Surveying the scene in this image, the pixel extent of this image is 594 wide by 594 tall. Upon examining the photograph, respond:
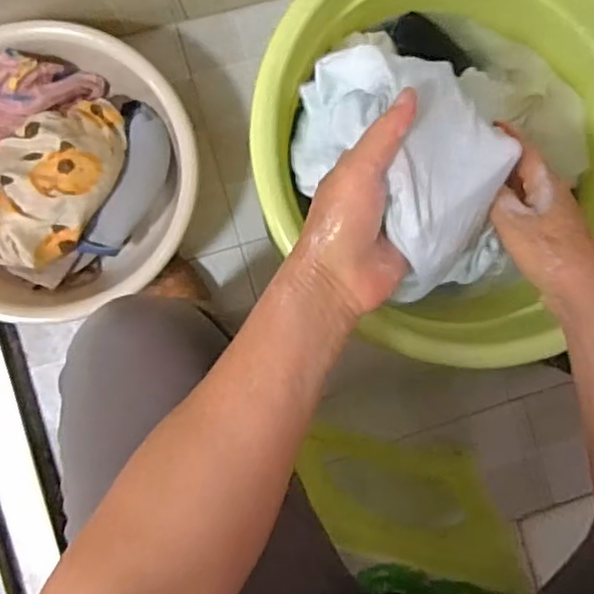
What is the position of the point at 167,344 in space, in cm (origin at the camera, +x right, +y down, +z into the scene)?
(-7.6, 2.5, 37.9)

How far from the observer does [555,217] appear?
0.390 m

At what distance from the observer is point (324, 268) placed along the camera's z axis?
33.8cm

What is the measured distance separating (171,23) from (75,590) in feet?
2.082

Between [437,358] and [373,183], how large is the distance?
0.199m

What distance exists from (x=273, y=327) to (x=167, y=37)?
572 mm

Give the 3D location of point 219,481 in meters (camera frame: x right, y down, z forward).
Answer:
(-0.037, 0.087, 0.320)

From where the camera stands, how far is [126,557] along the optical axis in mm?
300

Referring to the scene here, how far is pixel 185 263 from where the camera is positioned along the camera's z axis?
77.3 centimetres

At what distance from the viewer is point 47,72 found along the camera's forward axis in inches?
26.83

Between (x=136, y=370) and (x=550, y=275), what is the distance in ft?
0.846

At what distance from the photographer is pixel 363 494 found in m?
0.788

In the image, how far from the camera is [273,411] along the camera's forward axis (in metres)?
0.333

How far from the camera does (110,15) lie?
2.273ft

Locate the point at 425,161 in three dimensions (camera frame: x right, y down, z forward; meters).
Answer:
(0.073, -0.078, 0.337)

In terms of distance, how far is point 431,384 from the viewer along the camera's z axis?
2.647 feet
